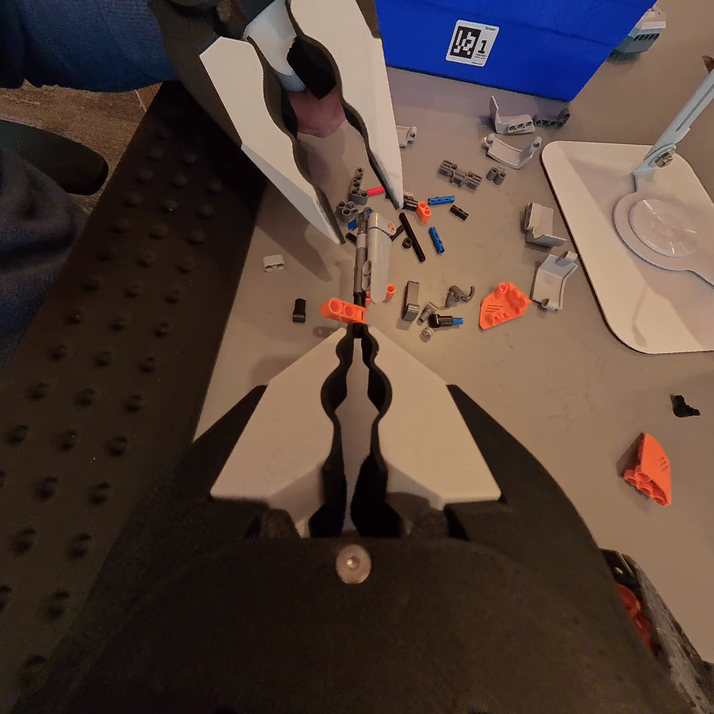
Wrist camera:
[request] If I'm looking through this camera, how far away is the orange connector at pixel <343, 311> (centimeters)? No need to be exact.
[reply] ~14 centimeters.
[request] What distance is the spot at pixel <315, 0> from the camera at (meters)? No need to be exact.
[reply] ~0.13 meters.
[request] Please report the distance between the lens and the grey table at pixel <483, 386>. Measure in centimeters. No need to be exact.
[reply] ~21 centimeters.
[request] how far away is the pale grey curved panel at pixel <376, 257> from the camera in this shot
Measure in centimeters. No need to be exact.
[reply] ~15 centimeters.
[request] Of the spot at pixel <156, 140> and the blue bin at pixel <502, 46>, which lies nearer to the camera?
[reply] The spot at pixel <156, 140>.
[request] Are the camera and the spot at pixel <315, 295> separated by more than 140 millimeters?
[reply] Yes.
